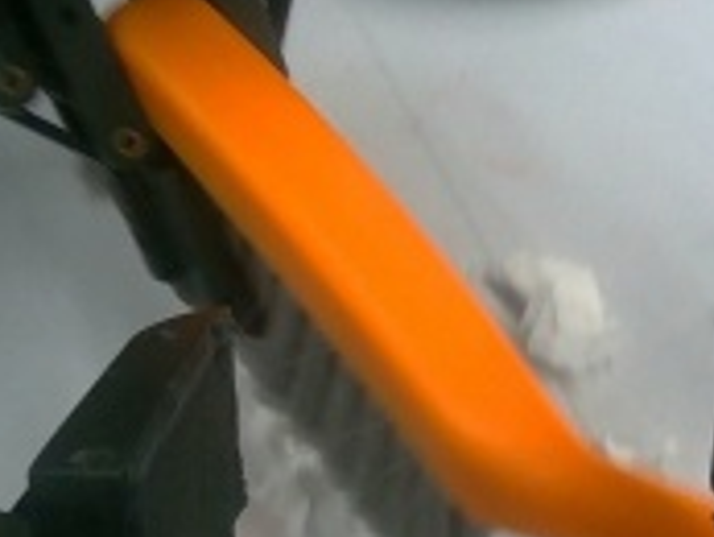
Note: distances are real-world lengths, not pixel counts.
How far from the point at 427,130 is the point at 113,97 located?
6.68 inches

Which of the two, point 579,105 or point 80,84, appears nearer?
point 80,84

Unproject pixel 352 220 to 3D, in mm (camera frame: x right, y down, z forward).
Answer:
(0, -7, 142)

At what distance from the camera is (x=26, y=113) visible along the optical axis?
0.530 feet

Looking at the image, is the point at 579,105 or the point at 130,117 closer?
the point at 130,117

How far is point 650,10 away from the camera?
1.140 feet

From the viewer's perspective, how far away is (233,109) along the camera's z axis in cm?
15.3

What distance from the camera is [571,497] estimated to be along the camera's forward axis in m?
0.098

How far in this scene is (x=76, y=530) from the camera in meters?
0.069

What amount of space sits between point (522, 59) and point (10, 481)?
0.224 meters

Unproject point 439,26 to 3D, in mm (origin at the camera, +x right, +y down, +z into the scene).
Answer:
(32, -91, 346)

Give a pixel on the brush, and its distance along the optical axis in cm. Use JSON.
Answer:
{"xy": [352, 278], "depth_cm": 13.6}

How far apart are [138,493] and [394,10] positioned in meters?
0.308

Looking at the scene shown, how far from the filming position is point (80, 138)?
0.542ft

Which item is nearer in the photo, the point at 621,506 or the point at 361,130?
the point at 621,506

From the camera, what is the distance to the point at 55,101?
16.1 centimetres

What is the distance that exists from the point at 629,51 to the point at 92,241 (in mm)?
203

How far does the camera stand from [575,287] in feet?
0.841
